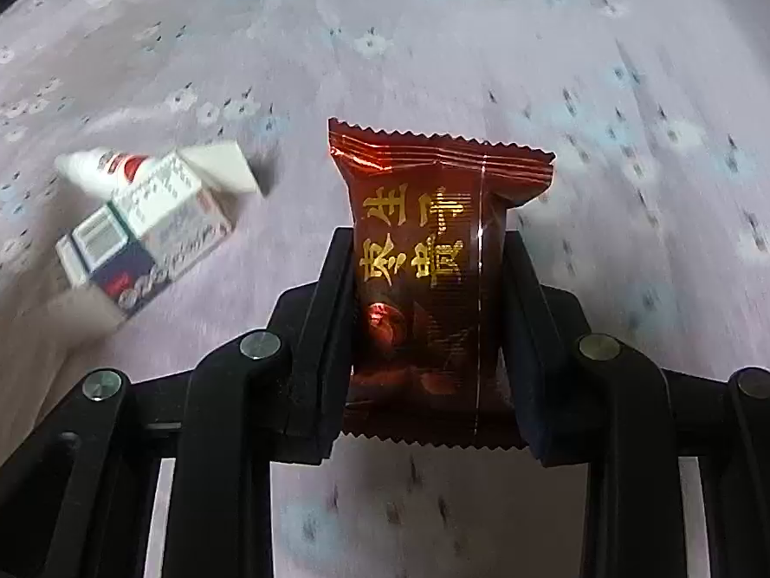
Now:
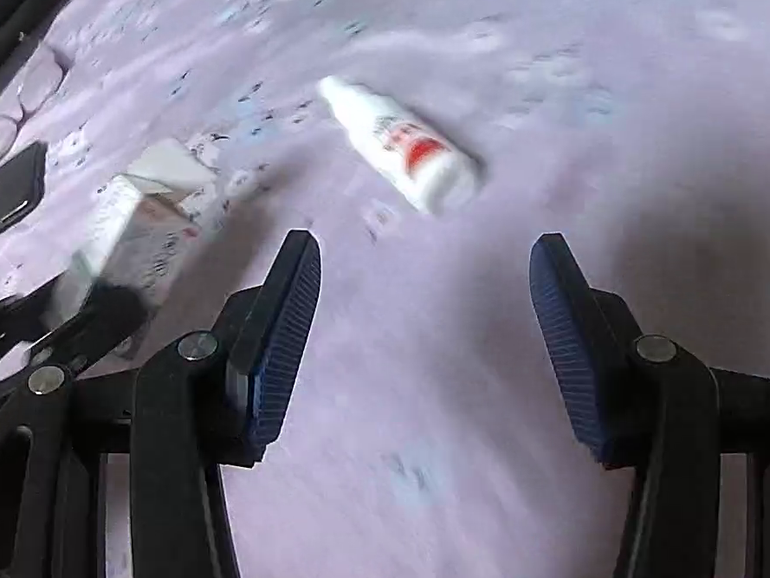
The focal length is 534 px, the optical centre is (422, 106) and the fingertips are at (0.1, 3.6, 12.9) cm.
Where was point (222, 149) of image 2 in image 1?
out of view
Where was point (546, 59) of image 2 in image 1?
[229, 103]
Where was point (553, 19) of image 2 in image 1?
[235, 75]
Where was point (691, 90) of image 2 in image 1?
[340, 93]
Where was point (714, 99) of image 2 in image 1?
[360, 93]
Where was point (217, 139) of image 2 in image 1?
out of view
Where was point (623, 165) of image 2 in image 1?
[294, 156]
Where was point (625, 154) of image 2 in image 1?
[293, 149]
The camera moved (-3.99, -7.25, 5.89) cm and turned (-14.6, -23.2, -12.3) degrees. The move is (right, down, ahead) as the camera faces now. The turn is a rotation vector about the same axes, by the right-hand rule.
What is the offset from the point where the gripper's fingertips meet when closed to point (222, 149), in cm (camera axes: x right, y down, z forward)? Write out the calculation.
Same point in image 1: out of view, so can't triangulate
Depth ≈ 29.4 cm
Right of the camera ≈ -11.7 cm
Down from the camera ≈ 2.5 cm
Offset = (right, down, depth) − fingertips = (-11.7, 2.5, 29.4) − (0.1, 3.6, 12.9) = (-11.8, -1.1, 16.5) cm
Is that point where the fingertips would close? no
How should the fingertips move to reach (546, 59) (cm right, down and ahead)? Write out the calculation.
Same point in image 1: (229, 103)
Lens distortion: small
With the camera's turn undone = (229, 103) rotated by (14.6, 23.2, 12.3) degrees = (469, -51)
Parallax in y = -51 − 59 = -110 px
Pixels from centre = -51 − 106 = -157 px
Depth = (focal length × move down − pixels from centre × move ahead) / parallax = (534 × (-7.25) − (-157) × 5.89) / (-110) = (-3871.5 − (-924.73)) / (-110) = -2946.77 / (-110) = 26.8 cm
Right of the camera = (x − centre x) × depth / focal length = (546 − 422) × 26.8 / 534 = 6.2 cm
Down from the camera = (y − centre y) × depth / focal length = (59 − 106) × 26.8 / 534 = -2.4 cm
Offset = (right, down, depth) − fingertips = (6.2, -2.4, 26.8) − (0.1, 3.6, 12.9) = (6.1, -6.0, 13.9) cm
Is that point where the fingertips would close? no
